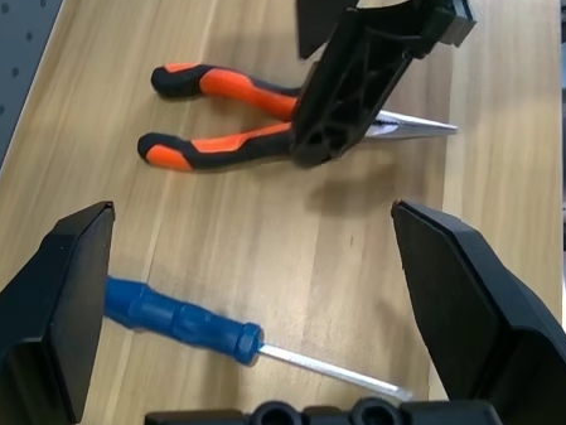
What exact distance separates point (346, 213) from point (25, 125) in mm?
187

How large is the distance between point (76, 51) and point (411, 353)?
25.3 cm

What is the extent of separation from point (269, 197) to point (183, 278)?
62 millimetres

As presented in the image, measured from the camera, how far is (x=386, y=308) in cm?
24.7

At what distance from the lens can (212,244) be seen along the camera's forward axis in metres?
0.261

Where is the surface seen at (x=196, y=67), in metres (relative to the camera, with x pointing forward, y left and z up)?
(0.273, 0.049, 0.081)

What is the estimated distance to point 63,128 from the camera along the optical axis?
27.8 cm

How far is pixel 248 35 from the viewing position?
0.297m

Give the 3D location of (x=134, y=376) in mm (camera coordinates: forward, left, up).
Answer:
(243, 74, -82)

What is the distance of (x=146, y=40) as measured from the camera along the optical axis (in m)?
0.296

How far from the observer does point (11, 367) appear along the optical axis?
73 mm

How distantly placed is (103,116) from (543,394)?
261 mm

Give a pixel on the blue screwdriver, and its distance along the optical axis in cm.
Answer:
(179, 317), 23.5 cm

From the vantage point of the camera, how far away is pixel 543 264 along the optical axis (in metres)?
0.255

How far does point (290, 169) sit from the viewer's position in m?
0.272
